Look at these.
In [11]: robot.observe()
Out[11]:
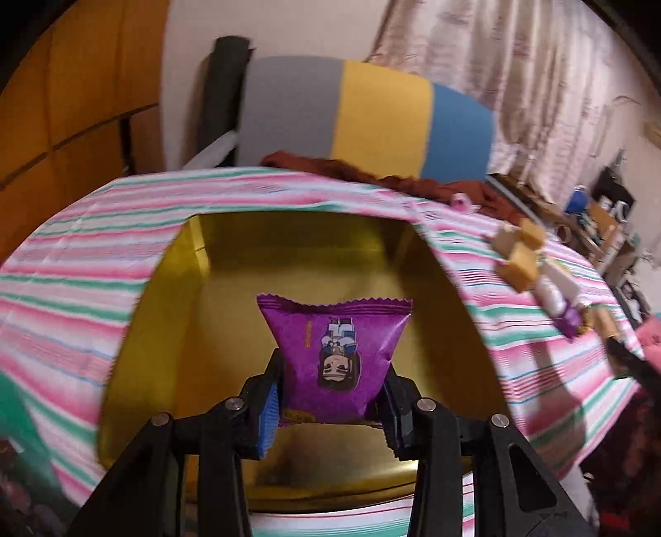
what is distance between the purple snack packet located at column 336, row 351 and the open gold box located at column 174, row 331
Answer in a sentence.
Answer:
The vector from the purple snack packet located at column 336, row 351 to the open gold box located at column 174, row 331 has a length of 186 millimeters.
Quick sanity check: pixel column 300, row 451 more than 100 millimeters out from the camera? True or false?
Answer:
True
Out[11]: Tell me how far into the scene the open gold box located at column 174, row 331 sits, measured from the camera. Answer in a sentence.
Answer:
The open gold box located at column 174, row 331 has a depth from the camera of 204 millimeters.
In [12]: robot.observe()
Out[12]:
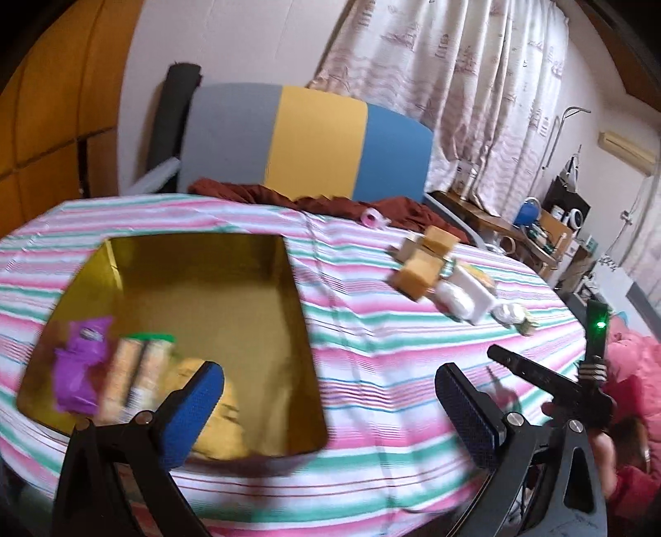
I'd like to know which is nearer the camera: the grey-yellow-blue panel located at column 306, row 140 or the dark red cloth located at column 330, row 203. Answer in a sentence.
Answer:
Weighing the grey-yellow-blue panel located at column 306, row 140 against the dark red cloth located at column 330, row 203 for camera distance, the nearer is the dark red cloth.
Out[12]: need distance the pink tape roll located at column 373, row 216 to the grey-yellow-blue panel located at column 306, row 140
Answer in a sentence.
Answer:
The vector from the pink tape roll located at column 373, row 216 to the grey-yellow-blue panel located at column 306, row 140 has a length of 580 millimeters.
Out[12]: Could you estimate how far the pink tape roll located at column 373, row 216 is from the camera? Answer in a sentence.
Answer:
In camera coordinates, the pink tape roll located at column 373, row 216 has a depth of 567 millimeters.
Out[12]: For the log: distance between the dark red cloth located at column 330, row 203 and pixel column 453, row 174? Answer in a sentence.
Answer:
The direct distance between the dark red cloth located at column 330, row 203 and pixel column 453, row 174 works out to 1116 millimeters.
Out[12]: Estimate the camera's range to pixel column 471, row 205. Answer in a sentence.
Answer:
Pixel column 471, row 205 lies at roughly 1250 millimeters from the camera.
